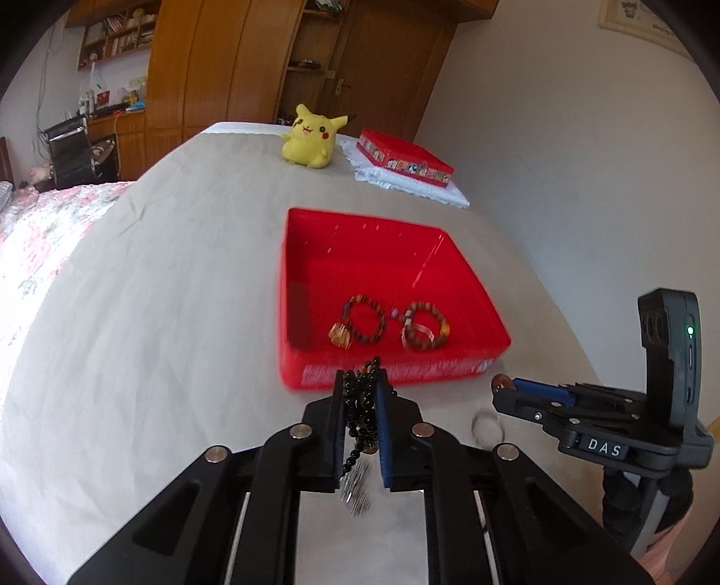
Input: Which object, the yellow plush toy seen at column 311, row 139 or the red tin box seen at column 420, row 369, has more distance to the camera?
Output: Between the yellow plush toy seen at column 311, row 139 and the red tin box seen at column 420, row 369, the object deeper in the scene is the yellow plush toy.
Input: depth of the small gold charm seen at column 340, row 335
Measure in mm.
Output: In this image, the depth of the small gold charm seen at column 340, row 335 is roughly 303 mm.
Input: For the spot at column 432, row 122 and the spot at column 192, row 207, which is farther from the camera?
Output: Ranking the spot at column 432, row 122 and the spot at column 192, row 207 by depth, the farther comes out as the spot at column 432, row 122.
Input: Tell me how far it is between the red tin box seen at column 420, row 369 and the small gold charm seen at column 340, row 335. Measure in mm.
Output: Between the red tin box seen at column 420, row 369 and the small gold charm seen at column 340, row 335, the distance is 96 mm.
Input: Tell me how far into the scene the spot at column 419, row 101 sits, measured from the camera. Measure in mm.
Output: From where the picture was taken, the spot at column 419, row 101 is about 2197 mm away.
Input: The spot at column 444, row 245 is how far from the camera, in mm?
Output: Seen from the camera, the spot at column 444, row 245 lies at a depth of 427 mm.
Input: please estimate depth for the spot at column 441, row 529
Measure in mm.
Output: From the viewpoint of this photo, the spot at column 441, row 529 is 38 mm away.
